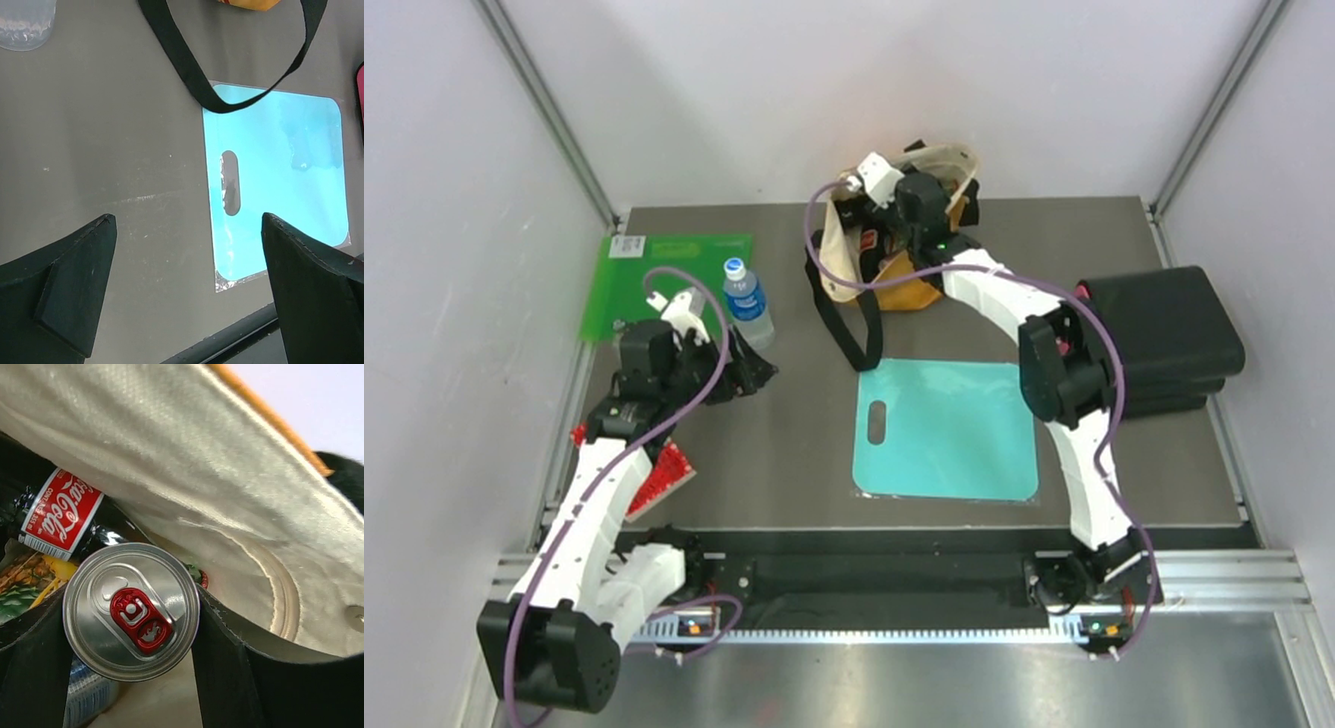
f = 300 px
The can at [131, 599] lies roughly 4.3 centimeters from the fingertips.
